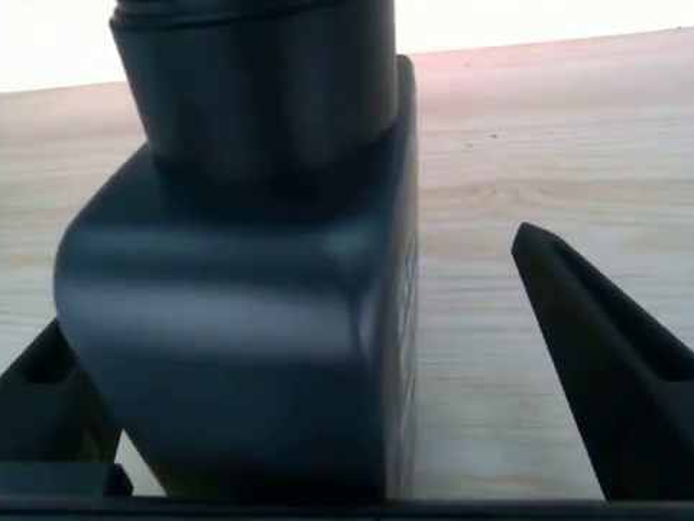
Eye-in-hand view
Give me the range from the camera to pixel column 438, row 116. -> 0.310 m
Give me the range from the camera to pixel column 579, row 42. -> 0.383 m
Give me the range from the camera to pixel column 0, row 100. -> 0.442 m
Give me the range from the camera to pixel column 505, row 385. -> 0.154 m
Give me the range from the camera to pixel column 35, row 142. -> 0.352 m
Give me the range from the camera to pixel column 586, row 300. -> 0.098 m
